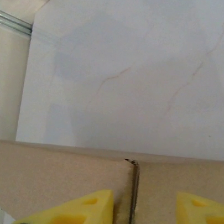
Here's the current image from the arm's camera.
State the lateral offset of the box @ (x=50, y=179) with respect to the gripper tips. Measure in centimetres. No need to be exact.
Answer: It's 6 centimetres to the left.
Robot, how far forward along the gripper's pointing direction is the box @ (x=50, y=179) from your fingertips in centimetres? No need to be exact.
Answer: 4 centimetres more.
